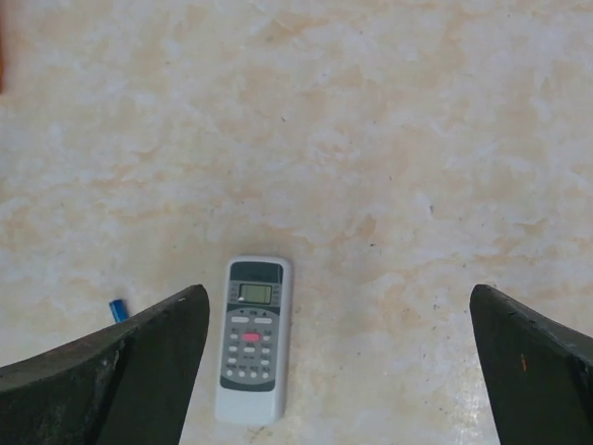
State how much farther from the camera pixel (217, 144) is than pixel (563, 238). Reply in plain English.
Roughly 72 mm farther from the camera.
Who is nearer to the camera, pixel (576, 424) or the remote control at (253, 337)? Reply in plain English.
Pixel (576, 424).
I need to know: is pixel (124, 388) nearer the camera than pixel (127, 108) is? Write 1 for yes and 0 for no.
1
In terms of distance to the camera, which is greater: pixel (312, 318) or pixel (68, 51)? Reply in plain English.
Pixel (68, 51), it's more distant.
